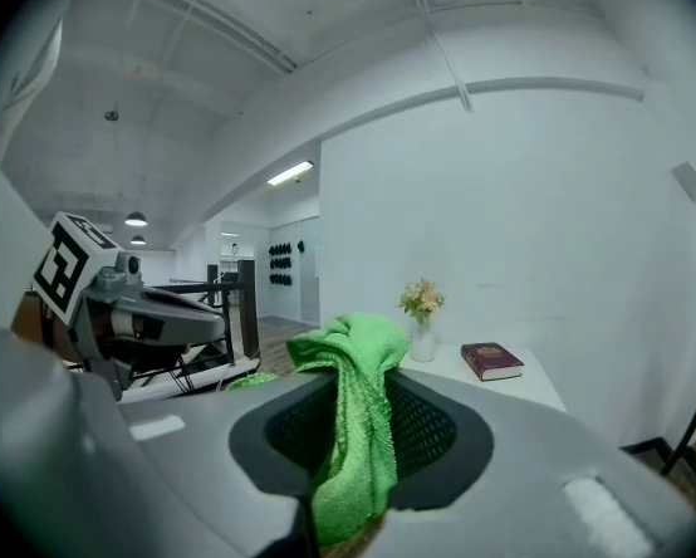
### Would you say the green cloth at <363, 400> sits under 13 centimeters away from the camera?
yes

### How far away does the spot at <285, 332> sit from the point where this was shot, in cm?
about 362.2 centimeters

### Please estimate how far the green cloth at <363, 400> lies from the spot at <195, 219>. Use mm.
about 4399 millimeters

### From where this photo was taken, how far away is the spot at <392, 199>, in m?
about 0.962 meters

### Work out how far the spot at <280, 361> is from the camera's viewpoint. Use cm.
about 230.3 centimeters

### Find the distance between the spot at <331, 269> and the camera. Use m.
about 1.221 meters

